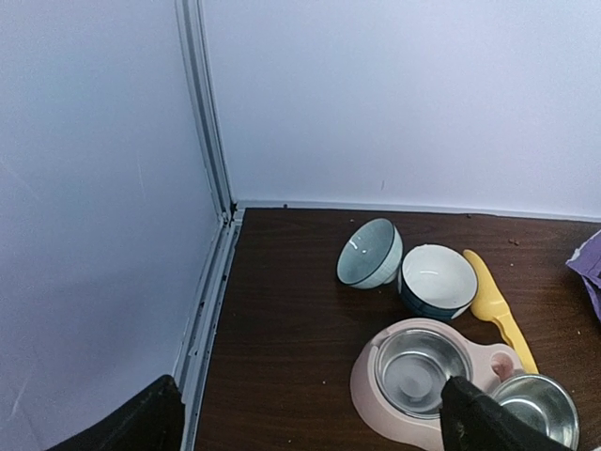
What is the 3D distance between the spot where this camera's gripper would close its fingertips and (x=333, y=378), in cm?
30.3

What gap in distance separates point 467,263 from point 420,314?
107 millimetres

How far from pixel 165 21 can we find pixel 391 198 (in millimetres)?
503

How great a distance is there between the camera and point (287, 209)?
1.962ft

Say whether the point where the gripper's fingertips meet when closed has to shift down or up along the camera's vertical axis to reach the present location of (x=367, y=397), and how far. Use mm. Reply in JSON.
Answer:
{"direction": "down", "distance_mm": 128}

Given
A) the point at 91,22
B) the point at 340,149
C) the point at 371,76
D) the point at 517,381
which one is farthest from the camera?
the point at 340,149

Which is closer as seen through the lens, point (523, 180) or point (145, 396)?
point (145, 396)

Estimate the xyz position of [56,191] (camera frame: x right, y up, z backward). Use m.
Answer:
(-0.202, 0.035, -0.197)

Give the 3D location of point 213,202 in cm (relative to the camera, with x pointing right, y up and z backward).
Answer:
(-18.4, 6.4, -59.3)

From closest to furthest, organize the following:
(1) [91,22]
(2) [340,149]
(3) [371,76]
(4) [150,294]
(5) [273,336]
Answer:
(1) [91,22], (4) [150,294], (5) [273,336], (3) [371,76], (2) [340,149]

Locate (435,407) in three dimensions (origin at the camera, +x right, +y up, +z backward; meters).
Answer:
(0.145, -0.196, -0.305)

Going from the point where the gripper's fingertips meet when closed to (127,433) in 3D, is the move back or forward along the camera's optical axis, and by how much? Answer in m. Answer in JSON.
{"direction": "back", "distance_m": 0.033}

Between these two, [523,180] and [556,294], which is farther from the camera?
[523,180]

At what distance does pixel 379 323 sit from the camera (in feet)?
1.388

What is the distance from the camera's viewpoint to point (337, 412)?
0.337 metres

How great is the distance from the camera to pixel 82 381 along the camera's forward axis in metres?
0.214

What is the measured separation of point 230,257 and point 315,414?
28.4 centimetres

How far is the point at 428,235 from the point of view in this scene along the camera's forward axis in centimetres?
54.6

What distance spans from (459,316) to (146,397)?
1.444 ft

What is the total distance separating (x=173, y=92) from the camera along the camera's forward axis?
0.389 meters

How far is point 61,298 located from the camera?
20.2 cm

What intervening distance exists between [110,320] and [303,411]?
0.788 ft

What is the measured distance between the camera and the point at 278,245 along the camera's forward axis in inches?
20.91

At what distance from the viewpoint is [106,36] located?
22.3cm

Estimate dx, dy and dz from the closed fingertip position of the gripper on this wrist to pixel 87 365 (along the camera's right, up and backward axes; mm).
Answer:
(-204, -67, -132)

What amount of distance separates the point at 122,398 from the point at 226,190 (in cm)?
41.9
